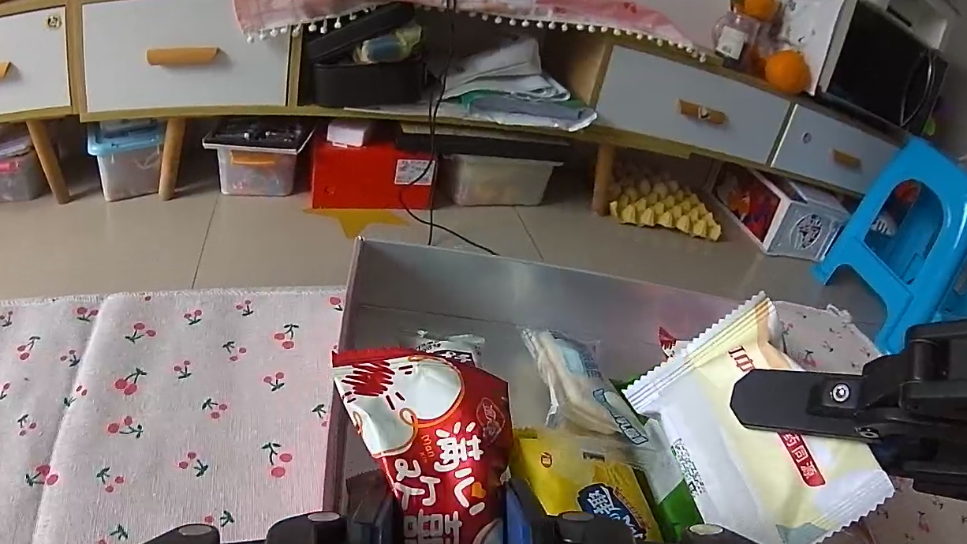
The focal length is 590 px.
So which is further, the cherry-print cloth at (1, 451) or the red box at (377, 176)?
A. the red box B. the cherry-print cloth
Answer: A
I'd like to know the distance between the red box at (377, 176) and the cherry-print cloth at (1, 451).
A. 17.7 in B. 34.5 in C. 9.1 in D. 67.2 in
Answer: B
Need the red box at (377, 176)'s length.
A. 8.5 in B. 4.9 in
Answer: A
